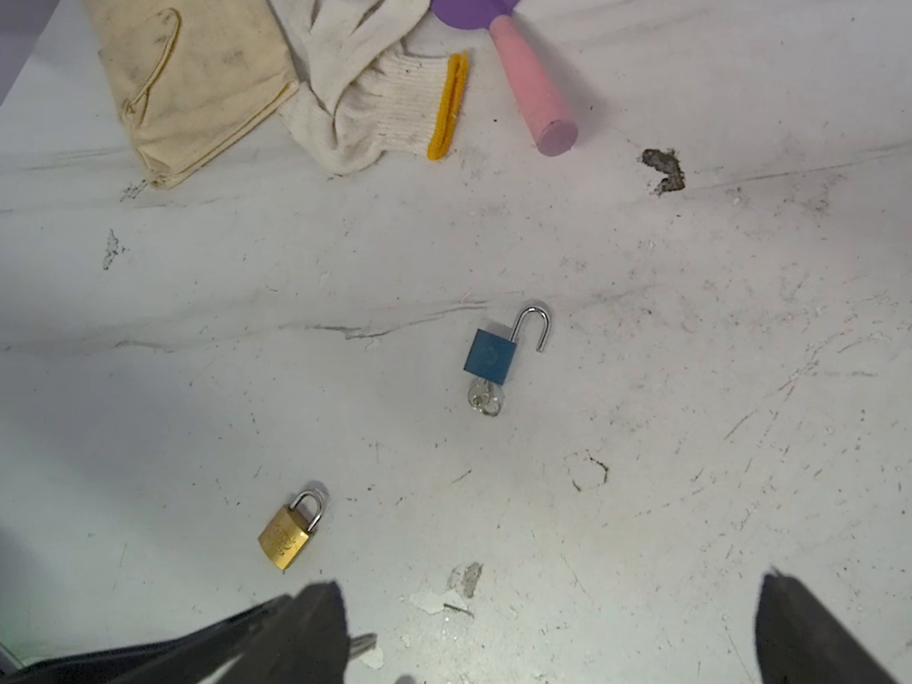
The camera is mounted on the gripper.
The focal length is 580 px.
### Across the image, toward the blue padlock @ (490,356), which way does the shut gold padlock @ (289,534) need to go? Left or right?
right

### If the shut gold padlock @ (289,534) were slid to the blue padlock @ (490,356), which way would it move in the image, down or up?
up

